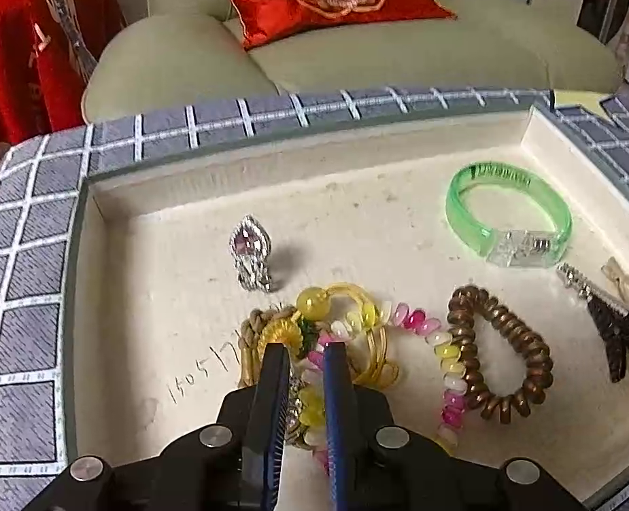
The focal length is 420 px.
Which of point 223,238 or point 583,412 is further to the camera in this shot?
point 223,238

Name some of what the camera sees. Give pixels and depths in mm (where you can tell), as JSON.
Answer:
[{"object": "green bangle", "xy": [508, 219]}, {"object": "silver pendant", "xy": [251, 253], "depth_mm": 173}, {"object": "brown coil band", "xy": [501, 348]}, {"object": "black clip", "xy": [613, 327], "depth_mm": 158}]

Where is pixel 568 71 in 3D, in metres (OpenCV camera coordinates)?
(0.459, -0.330, 0.603)

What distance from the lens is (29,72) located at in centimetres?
51.8

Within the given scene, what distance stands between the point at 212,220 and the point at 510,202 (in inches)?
6.77

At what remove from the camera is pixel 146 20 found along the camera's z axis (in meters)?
0.61

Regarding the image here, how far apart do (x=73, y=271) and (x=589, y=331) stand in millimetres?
241

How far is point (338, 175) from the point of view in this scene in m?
0.24

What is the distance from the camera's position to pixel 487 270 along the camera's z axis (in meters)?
0.20

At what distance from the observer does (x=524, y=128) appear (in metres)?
0.26

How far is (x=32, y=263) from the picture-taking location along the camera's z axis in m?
0.19

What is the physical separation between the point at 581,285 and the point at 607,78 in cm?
70.5

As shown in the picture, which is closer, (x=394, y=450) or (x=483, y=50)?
(x=394, y=450)

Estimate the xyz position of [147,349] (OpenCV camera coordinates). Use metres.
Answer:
(-0.071, 0.040, 0.166)

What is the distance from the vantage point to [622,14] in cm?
134.0

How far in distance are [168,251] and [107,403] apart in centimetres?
8.4

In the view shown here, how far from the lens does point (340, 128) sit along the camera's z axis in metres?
0.23

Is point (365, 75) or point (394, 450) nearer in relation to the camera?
point (394, 450)
